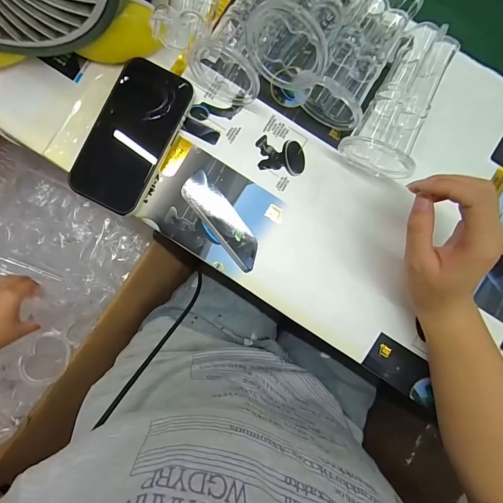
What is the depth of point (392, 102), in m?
0.280
